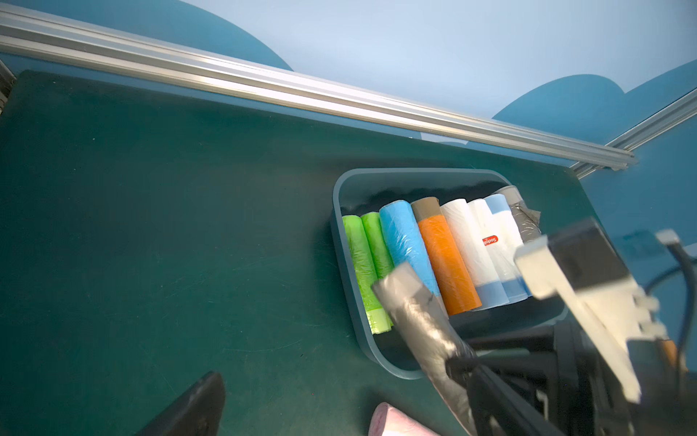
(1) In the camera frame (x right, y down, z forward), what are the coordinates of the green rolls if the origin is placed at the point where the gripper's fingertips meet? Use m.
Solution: (0.026, -0.020, 0.217)
